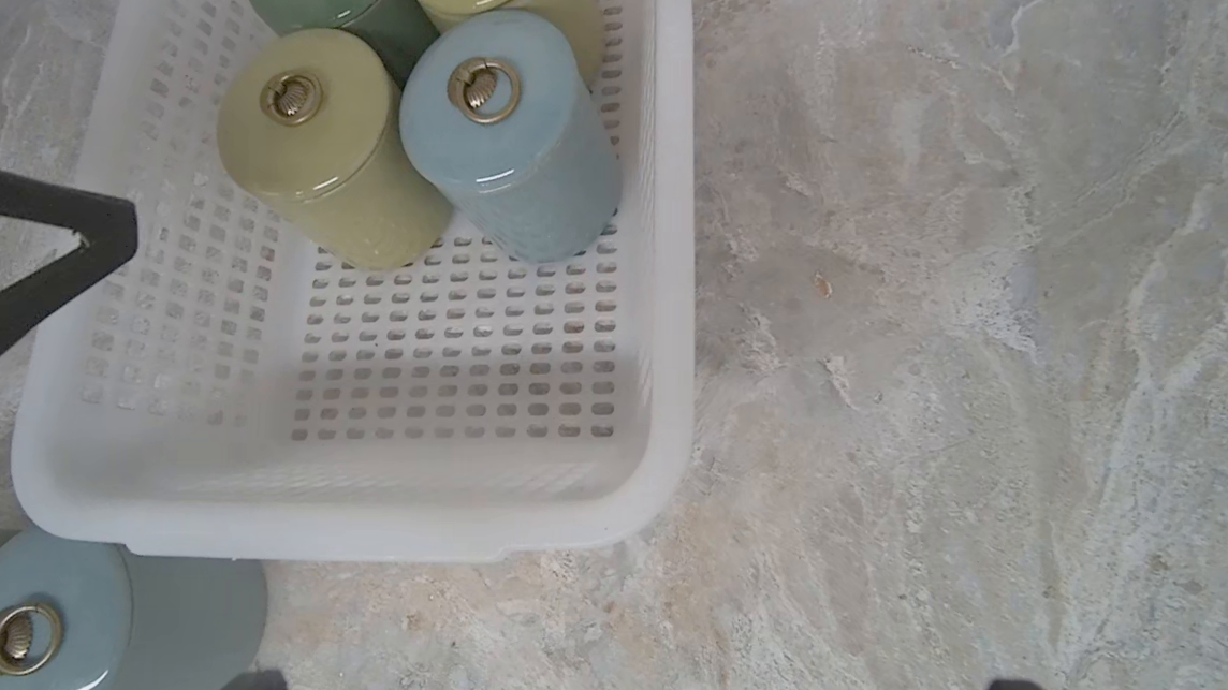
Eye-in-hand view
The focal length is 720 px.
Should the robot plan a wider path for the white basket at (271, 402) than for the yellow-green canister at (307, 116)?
yes
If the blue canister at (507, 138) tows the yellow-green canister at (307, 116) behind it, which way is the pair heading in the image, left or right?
right
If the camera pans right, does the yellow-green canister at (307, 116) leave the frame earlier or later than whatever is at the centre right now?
earlier
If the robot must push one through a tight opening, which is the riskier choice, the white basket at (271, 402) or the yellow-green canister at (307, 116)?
the white basket
